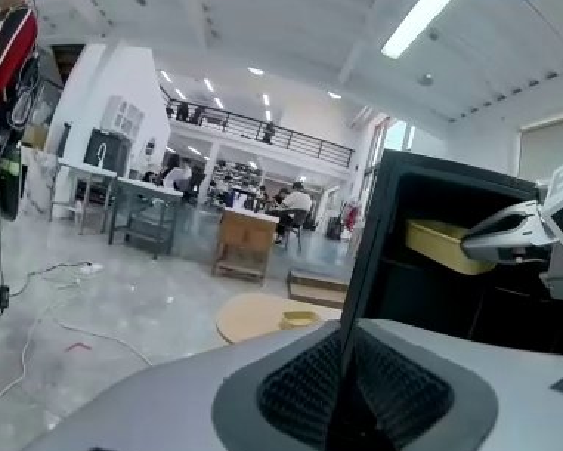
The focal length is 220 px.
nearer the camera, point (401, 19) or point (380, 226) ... Point (380, 226).
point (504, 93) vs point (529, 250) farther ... Point (504, 93).
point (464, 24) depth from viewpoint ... 1.079 m.
